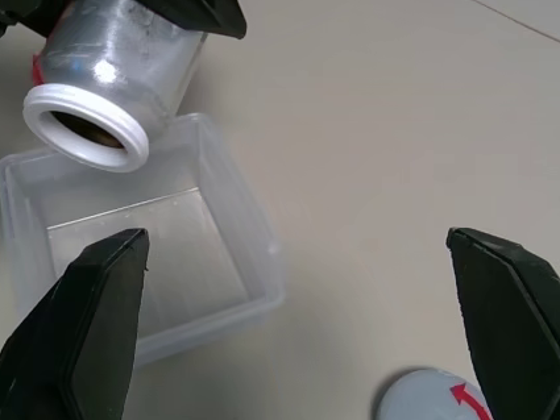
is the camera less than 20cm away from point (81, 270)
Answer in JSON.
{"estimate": true}
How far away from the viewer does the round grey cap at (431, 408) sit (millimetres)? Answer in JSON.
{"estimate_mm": 205}
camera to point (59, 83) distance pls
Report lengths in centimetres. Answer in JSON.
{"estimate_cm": 17}
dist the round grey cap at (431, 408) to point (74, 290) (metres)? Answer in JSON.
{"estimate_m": 0.16}
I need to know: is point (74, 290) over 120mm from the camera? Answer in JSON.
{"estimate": false}
